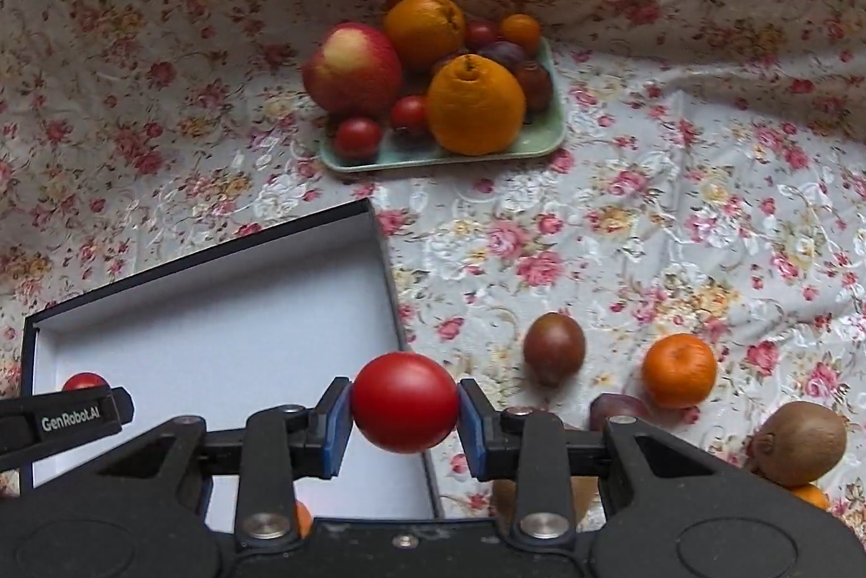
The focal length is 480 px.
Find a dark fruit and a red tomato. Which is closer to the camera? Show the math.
Dark fruit: pixel (555, 339), depth ~ 23.7 cm
Red tomato: pixel (403, 400), depth ~ 12.1 cm
Compare the depths: 12.1 < 23.7
Answer: red tomato
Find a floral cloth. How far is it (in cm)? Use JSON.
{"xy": [103, 30], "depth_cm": 31.8}
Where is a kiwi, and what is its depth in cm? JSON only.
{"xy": [792, 457], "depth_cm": 16.8}
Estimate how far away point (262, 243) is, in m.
0.293
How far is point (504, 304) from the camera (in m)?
0.280
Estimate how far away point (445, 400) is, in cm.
12.4
